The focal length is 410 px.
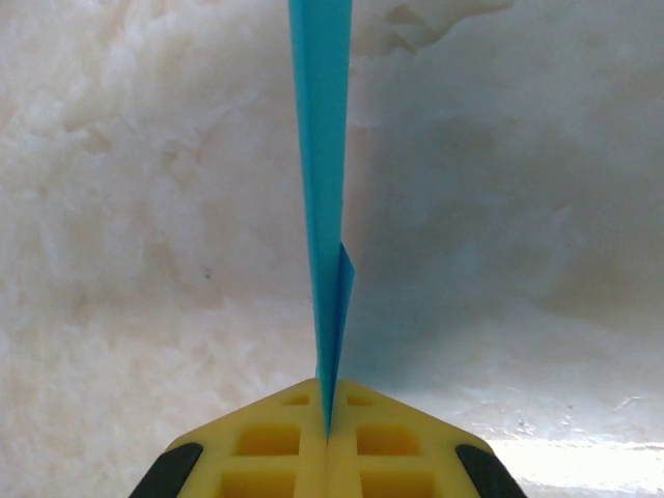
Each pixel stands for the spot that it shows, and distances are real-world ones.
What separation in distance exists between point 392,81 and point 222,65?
0.090 metres

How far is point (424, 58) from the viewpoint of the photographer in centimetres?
15.4

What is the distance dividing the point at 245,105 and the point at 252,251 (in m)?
0.070

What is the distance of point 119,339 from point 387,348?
0.541 feet

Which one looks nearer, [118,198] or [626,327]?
[626,327]

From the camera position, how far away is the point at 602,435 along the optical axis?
0.129 m

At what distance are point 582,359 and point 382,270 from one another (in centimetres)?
7.4

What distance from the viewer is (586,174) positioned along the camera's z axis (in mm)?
130

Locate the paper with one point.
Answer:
(320, 156)

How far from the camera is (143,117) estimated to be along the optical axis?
0.227 metres

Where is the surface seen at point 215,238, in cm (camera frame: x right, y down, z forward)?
(-5.5, -0.7, 20.3)

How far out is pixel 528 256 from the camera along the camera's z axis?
13.8cm

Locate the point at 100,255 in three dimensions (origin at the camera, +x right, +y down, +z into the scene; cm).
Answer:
(-13.7, 0.2, 24.6)

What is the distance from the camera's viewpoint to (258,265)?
191 mm

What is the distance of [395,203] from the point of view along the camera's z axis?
0.160 m

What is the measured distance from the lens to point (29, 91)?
281 millimetres

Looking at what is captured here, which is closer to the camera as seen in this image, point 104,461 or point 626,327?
point 626,327

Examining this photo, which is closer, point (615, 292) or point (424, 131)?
point (615, 292)
